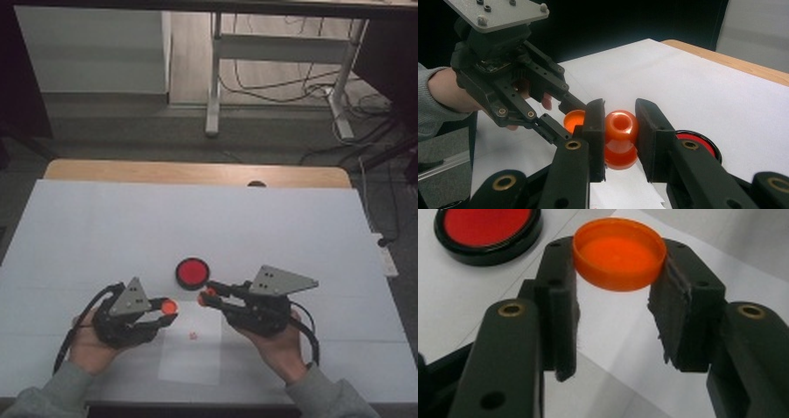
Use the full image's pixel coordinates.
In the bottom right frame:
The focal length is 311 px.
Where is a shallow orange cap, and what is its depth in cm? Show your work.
Pixel: (620, 254)
Edges: (574, 255), (665, 255)
Apparent size = 665 - 574 = 91 px
Actual size ≈ 2.5 cm
Depth = focal length · actual size / apparent size = 311 · 2.5 / 91 = 8.5 cm
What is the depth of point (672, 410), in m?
0.15
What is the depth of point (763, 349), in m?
0.06
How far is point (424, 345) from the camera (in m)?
0.17
